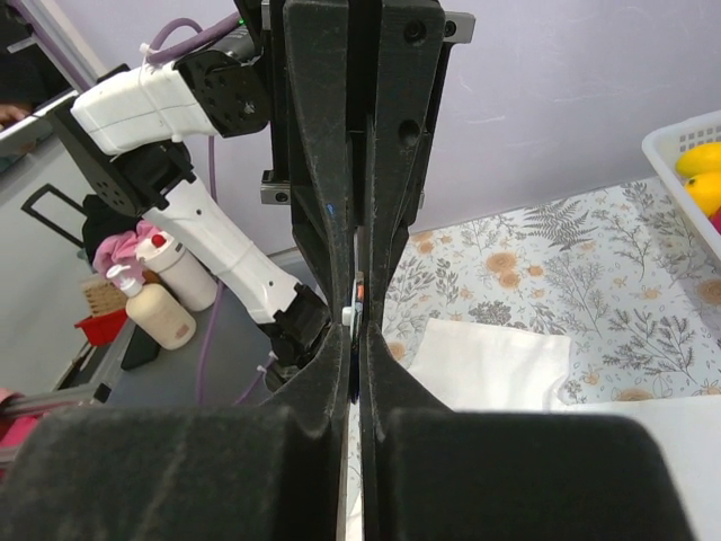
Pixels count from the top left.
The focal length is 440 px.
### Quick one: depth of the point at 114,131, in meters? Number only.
0.397

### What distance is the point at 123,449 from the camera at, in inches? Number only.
1.3

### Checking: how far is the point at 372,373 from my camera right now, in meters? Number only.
0.097

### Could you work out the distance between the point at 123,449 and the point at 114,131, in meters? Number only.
0.442

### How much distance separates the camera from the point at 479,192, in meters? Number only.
0.803

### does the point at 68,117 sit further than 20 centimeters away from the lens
Yes.

